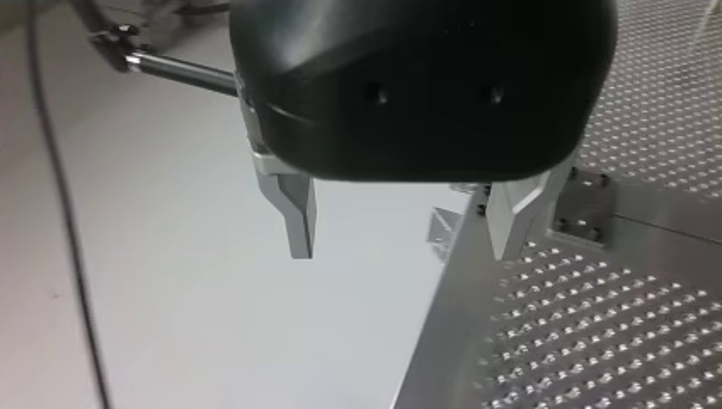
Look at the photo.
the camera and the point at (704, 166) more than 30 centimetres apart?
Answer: Yes.
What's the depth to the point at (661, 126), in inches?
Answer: Approximately 23.6 inches.
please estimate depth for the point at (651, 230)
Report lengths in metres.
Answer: Approximately 0.478 metres.
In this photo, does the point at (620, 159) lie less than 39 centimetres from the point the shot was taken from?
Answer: No.
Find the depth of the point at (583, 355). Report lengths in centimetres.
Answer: Approximately 38.4 centimetres.
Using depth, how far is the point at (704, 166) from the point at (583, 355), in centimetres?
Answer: Approximately 30.1 centimetres.
